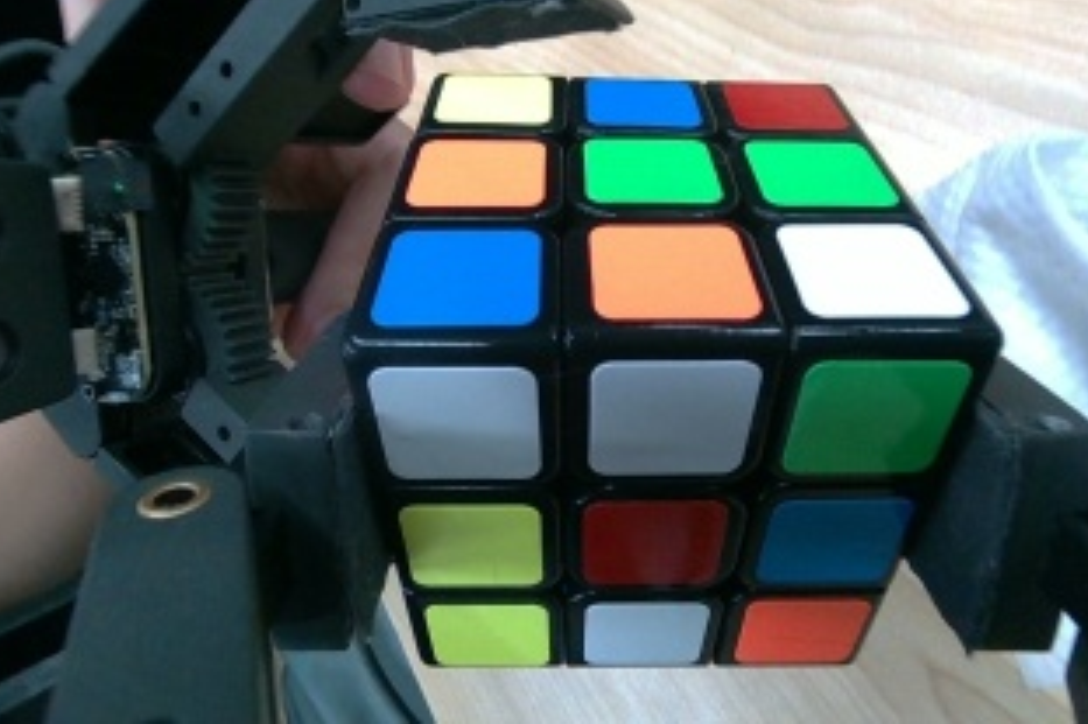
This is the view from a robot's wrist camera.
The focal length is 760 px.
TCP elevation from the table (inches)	4.2
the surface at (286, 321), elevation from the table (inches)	4.0
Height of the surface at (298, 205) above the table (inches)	4.3
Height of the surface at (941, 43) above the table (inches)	0.0
